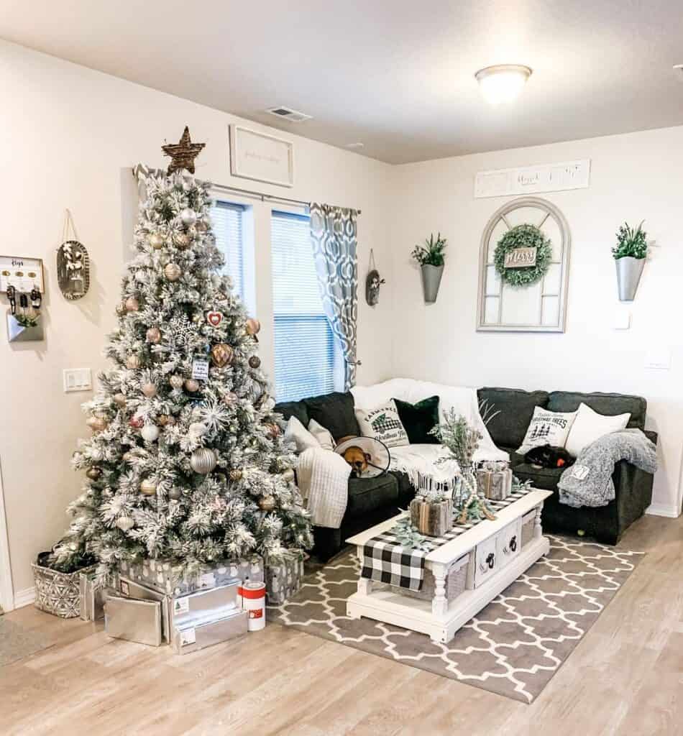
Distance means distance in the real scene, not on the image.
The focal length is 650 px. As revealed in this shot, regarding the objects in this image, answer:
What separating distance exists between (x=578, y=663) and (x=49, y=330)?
2932 millimetres

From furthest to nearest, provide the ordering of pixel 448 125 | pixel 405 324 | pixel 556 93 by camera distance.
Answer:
pixel 405 324 > pixel 448 125 > pixel 556 93

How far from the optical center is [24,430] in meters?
3.22

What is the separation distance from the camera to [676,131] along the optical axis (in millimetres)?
4500

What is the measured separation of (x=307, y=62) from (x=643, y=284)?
2.92m

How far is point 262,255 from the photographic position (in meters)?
4.52

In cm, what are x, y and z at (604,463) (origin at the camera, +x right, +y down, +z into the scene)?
(161, 59, 396)

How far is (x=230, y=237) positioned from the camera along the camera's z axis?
4.35m

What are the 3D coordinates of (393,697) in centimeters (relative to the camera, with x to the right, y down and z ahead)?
(20, 128, 251)

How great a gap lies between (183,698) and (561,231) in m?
4.12

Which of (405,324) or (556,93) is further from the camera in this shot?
(405,324)

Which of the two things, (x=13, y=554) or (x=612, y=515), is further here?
(x=612, y=515)

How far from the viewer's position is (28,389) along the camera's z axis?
322cm

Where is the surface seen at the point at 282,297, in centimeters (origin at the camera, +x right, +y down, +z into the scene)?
(-44, -52, 484)

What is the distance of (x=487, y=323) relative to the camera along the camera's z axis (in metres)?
5.40

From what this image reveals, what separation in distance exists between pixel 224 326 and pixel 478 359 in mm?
2956

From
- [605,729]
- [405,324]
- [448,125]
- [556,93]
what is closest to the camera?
[605,729]

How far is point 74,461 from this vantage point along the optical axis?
10.1 feet

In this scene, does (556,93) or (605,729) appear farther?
(556,93)

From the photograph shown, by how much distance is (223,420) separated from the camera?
3.05 meters

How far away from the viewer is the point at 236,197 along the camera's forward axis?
14.0 feet

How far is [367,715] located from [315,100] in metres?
3.26

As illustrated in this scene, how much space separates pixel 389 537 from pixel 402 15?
92.0 inches
